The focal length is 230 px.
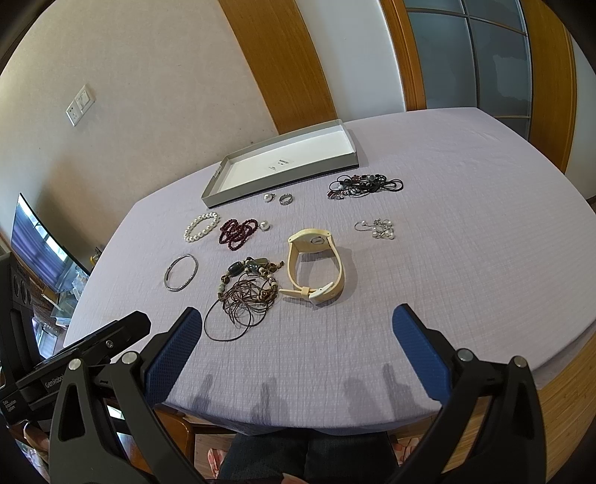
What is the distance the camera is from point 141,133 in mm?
547

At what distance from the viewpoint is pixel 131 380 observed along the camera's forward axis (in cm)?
5.0

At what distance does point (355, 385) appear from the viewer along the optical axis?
0.521 feet

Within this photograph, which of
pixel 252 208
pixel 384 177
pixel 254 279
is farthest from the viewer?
pixel 252 208

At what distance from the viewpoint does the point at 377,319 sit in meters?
0.192

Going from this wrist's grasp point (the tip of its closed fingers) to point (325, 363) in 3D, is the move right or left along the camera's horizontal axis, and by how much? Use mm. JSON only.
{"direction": "right", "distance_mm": 23}

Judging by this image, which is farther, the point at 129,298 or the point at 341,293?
the point at 129,298

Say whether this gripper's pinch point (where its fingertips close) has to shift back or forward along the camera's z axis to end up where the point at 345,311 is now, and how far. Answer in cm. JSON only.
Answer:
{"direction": "forward", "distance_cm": 8.0}

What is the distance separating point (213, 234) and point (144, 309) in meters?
0.178

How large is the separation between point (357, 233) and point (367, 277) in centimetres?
6.4

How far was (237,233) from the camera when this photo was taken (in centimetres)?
33.8

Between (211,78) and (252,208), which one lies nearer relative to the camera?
(252,208)

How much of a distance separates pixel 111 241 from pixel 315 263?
718 millimetres

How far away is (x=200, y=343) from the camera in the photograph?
233 mm

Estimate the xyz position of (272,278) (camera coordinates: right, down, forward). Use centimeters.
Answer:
(-3.0, 4.2, 26.1)

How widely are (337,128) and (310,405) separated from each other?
1.717ft

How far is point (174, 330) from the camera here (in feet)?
0.275

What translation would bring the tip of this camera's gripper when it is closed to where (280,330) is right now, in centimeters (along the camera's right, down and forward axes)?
(-1.9, 5.2, 8.8)

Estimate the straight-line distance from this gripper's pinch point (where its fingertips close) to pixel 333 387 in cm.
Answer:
9.7

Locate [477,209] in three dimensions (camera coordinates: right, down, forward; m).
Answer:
(0.230, -0.042, 0.226)

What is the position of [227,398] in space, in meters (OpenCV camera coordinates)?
(-0.069, 0.154, 0.180)

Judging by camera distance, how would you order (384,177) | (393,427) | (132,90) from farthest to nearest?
(132,90), (384,177), (393,427)

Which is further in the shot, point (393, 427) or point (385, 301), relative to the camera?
point (385, 301)

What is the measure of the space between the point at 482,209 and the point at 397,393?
0.790ft

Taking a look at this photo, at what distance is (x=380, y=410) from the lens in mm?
137

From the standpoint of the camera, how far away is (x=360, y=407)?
0.144 m

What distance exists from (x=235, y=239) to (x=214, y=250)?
4.1 centimetres
